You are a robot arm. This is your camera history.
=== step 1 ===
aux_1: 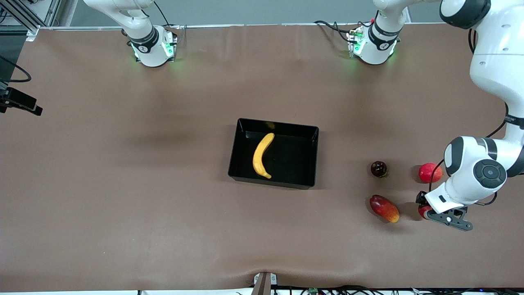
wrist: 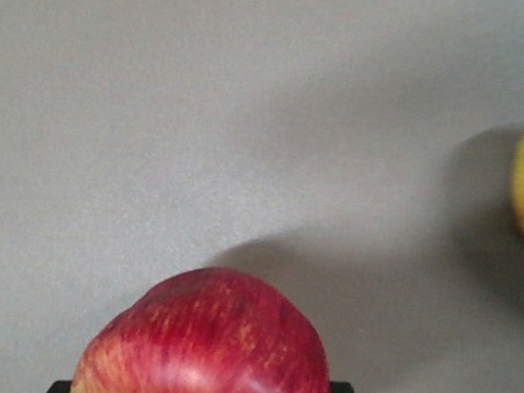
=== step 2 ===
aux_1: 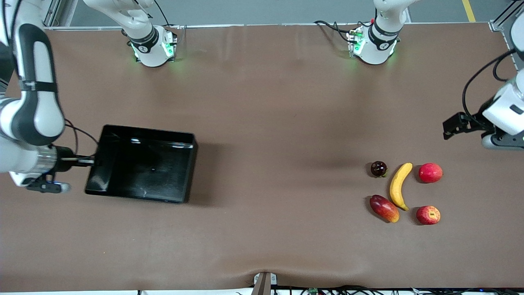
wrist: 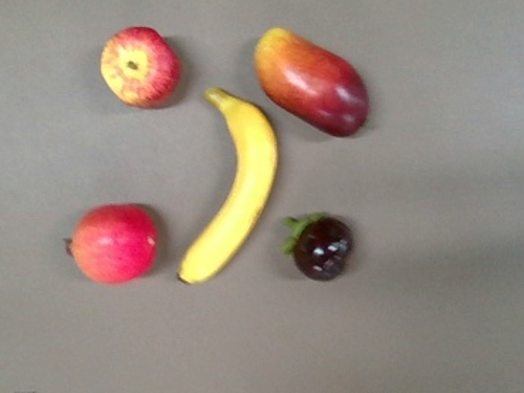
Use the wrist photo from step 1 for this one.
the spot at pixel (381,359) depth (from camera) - 0.203 m
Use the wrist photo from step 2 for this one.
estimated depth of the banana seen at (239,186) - 0.517 m
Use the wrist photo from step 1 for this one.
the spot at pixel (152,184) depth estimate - 0.214 m
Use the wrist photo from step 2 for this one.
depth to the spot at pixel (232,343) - 0.566 m
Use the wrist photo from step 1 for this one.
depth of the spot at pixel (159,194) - 0.214 m
